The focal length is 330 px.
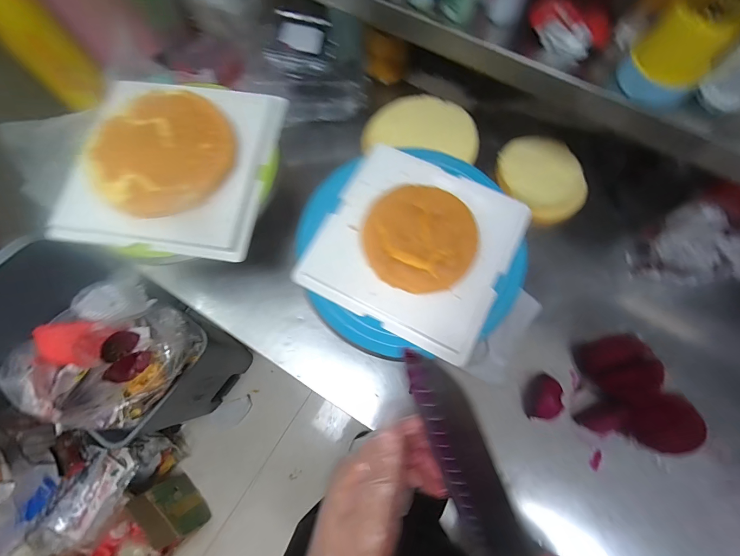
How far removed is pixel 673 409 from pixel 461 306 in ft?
1.111

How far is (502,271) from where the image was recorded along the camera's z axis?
429 millimetres

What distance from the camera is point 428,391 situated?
0.203 meters

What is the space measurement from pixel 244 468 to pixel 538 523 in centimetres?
109.6

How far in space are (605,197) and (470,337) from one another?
17.76 inches

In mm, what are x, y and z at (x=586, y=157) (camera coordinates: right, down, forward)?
(402, -225, 626)

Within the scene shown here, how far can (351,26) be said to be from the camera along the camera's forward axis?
60.0 centimetres

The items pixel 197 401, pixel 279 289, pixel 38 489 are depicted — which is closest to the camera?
pixel 279 289

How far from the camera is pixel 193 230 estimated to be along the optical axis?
17.07 inches

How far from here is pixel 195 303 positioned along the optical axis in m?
0.567

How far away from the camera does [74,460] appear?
0.838 meters

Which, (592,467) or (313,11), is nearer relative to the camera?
(592,467)

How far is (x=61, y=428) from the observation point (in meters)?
0.712

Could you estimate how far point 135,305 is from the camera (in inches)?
30.37

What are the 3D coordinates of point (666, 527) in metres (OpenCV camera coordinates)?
(0.412, 0.347, 0.468)

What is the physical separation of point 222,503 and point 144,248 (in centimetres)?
113.5

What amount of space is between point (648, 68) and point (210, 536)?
1.613 meters

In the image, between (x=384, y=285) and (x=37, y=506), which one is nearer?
(x=384, y=285)

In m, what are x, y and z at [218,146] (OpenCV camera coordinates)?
(-0.209, -0.181, 0.459)

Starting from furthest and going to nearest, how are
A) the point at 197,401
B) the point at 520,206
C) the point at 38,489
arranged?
the point at 197,401, the point at 38,489, the point at 520,206

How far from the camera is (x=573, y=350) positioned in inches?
21.52

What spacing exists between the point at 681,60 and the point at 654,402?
0.424 meters

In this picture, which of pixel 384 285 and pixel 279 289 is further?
pixel 279 289
